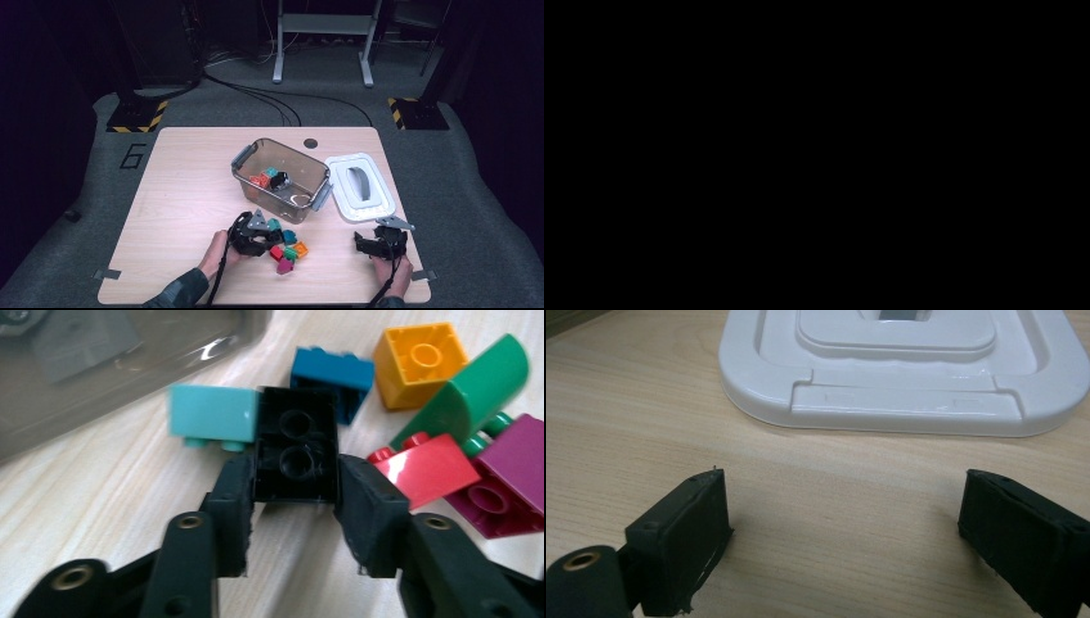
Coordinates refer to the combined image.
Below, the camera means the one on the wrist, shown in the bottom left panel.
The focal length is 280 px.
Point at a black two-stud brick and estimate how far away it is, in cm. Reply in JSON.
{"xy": [295, 438], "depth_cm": 9.5}
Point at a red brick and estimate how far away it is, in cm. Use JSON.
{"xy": [428, 469], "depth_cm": 9.5}
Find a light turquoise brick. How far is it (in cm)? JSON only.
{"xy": [212, 414], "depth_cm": 10.3}
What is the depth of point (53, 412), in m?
0.136
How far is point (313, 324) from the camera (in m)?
0.158
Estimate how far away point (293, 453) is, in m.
0.091
